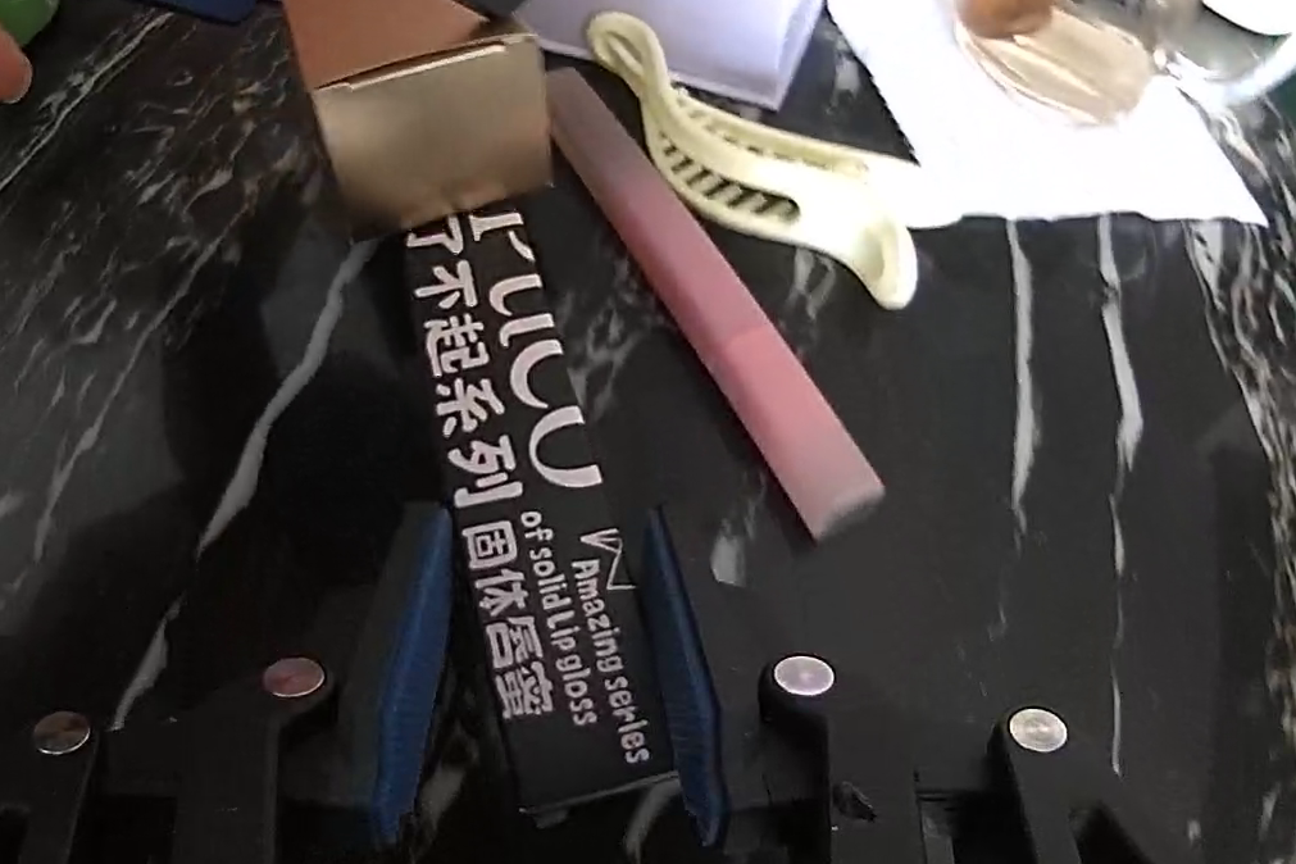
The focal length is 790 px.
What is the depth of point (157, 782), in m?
0.06
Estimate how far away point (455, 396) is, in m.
0.14
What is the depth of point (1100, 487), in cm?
13.5
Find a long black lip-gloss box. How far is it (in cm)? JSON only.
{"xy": [527, 532], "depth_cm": 13.0}
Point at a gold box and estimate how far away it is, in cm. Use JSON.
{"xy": [436, 133], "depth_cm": 15.3}
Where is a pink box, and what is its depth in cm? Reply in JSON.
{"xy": [721, 324], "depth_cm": 14.9}
